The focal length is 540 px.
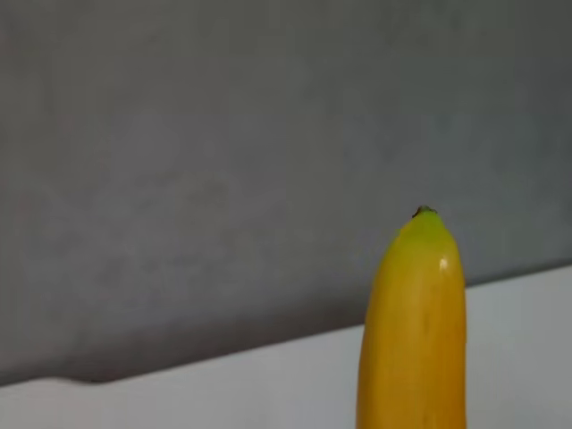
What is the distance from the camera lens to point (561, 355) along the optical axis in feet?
1.874

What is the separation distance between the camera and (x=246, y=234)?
540 mm

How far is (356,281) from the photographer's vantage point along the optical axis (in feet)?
2.015

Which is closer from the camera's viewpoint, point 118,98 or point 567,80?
point 118,98

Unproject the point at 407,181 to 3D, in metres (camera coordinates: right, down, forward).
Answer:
(0.133, -0.036, 0.567)

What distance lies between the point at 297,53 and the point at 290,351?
0.290 metres

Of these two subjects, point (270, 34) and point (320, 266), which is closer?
point (270, 34)

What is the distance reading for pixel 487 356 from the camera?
1.827 feet

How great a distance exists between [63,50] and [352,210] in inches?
12.03

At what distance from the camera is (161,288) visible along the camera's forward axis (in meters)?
0.539

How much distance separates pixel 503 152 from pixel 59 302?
18.60 inches

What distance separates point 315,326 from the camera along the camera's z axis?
0.629 meters

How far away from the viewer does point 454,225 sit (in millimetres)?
617

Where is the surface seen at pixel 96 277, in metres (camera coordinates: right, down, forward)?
(-0.170, 0.057, 0.510)

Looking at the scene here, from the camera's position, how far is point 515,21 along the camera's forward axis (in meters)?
0.506

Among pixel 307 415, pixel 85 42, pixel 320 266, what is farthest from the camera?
pixel 320 266

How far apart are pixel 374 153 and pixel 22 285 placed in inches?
13.70

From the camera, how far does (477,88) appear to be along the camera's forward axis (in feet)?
1.748

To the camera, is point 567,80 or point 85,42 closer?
point 85,42

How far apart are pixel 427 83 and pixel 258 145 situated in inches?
6.69

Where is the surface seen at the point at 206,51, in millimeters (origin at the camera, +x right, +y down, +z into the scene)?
(-60, -134, 441)

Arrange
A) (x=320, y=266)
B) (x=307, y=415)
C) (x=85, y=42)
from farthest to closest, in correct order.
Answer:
(x=320, y=266), (x=307, y=415), (x=85, y=42)

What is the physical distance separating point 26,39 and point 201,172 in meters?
0.171
